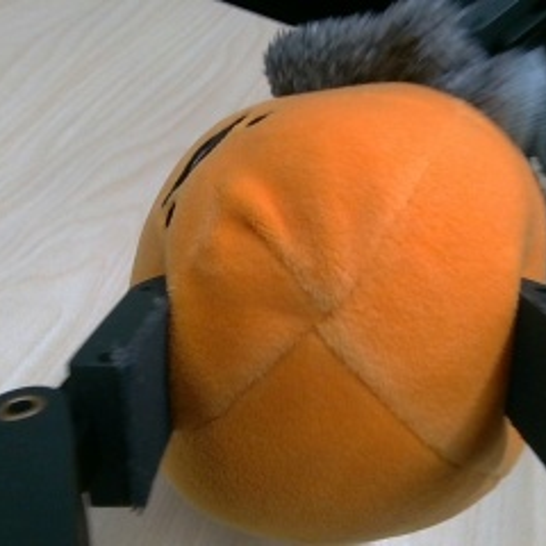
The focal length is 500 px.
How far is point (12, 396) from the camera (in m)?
0.066
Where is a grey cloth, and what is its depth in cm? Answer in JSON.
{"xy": [408, 44], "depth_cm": 15.7}
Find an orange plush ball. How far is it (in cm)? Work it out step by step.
Pixel: (344, 240)
Endpoints: (171, 340), (518, 290)
Size in the image = sqrt((518 - 171)^2 + (340 - 290)^2) = 351 px
Real size ≈ 6.0 cm
Distance = focal length * real size / size in the image = 500 * 6.0 / 351 = 8.5 cm
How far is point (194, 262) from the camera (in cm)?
8.3
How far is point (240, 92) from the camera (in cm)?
33.5
